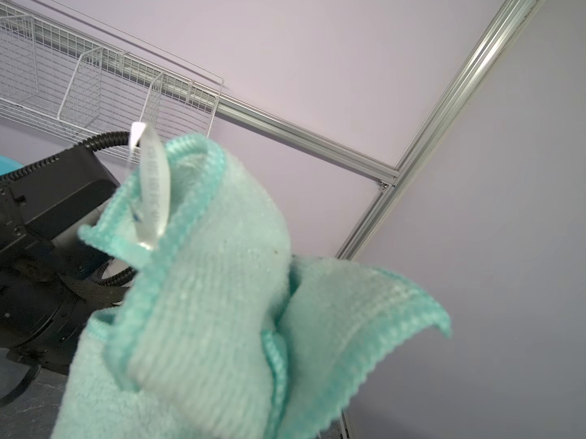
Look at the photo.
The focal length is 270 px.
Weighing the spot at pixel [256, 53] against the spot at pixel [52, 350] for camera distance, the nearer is the spot at pixel [52, 350].
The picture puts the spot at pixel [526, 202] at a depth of 18.4 inches.
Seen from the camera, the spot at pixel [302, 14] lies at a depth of 20.6 inches.
